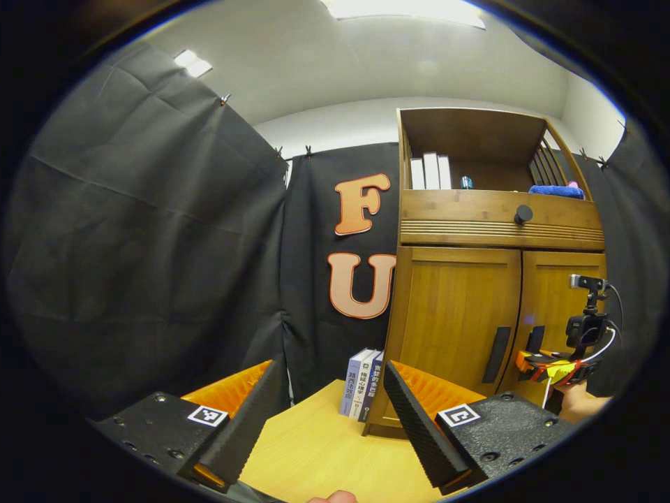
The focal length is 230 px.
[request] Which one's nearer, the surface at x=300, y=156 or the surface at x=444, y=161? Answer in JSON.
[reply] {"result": "surface at x=444, y=161"}
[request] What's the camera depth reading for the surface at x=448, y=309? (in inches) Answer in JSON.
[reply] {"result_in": 16.1}
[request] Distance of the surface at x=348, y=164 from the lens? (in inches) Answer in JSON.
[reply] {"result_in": 44.3}
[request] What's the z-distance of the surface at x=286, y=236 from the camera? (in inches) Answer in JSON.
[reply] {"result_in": 46.2}
